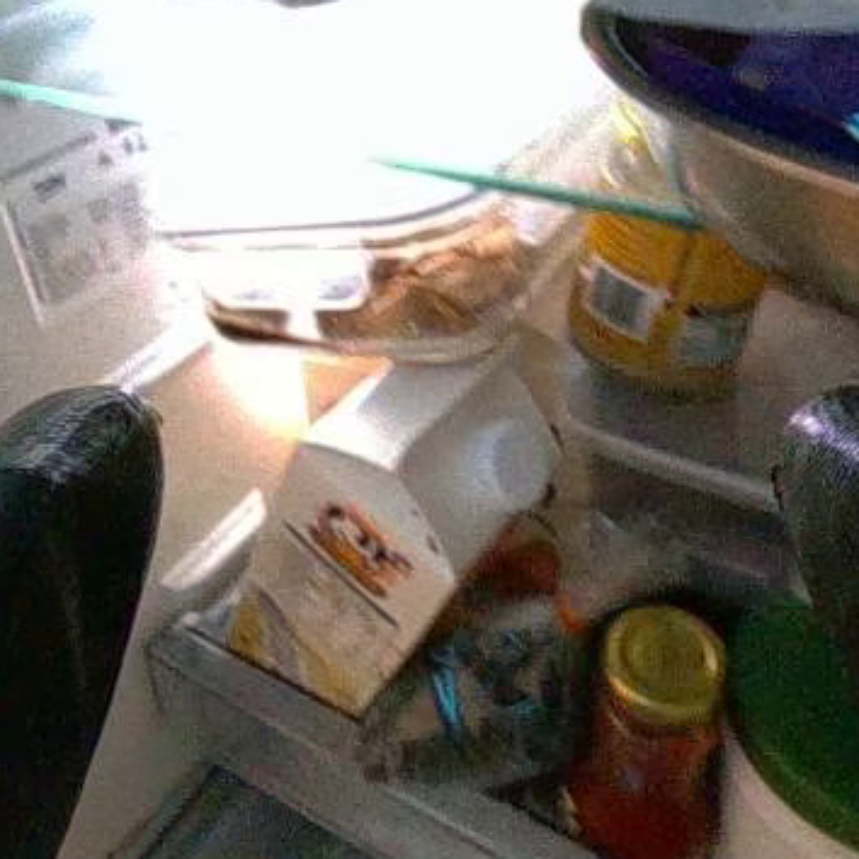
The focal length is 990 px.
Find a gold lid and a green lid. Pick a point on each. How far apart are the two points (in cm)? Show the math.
Gold lid: at (666, 661), depth: about 29.9 cm
Green lid: at (811, 751), depth: about 28.4 cm
Difference in the image plane: about 4.4 cm
Depth difference = 29.9 - 28.4 = 1.5 cm
Straight-line distance = sqrt(difference in the image plane^2 + depth difference^2) = sqrt(4.4^2 + 1.5^2) = 4.6 cm
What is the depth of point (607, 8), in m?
0.178
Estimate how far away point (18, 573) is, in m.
0.066
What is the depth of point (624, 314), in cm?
32.6
